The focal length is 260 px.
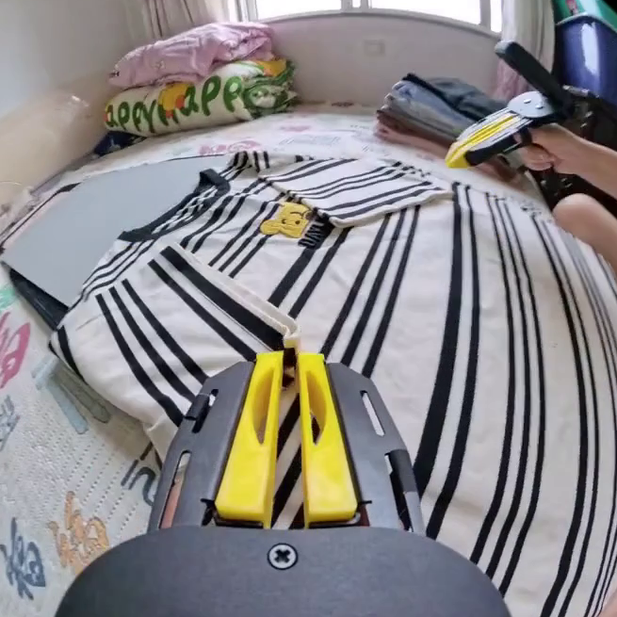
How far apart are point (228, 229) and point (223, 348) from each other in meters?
0.185

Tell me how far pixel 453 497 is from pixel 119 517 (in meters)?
0.247

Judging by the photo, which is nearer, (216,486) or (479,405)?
(216,486)

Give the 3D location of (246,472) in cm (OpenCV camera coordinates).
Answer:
(-1.7, 4.5, 6.3)

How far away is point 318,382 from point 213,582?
0.255ft

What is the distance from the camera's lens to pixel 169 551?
0.114 feet

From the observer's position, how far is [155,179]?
0.552 metres

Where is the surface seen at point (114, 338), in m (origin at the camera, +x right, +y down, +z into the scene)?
(-0.188, 0.023, 0.213)

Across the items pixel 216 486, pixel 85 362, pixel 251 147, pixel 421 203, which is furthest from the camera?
pixel 251 147

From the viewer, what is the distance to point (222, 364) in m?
0.202

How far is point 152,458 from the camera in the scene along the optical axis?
16.0 centimetres

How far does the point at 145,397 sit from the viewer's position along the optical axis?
0.174 m

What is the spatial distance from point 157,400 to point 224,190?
0.353 m

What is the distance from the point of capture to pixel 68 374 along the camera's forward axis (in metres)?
0.213

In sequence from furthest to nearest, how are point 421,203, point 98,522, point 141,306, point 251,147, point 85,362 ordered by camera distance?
point 251,147 → point 421,203 → point 141,306 → point 85,362 → point 98,522

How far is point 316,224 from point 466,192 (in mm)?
306

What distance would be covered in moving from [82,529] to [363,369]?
0.270 metres

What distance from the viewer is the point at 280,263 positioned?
0.925ft

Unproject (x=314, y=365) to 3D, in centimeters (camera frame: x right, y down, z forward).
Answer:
(0.3, 2.4, 11.2)

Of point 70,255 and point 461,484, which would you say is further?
point 70,255

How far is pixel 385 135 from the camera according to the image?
0.693m

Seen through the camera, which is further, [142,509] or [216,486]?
[142,509]

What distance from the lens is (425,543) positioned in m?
0.040
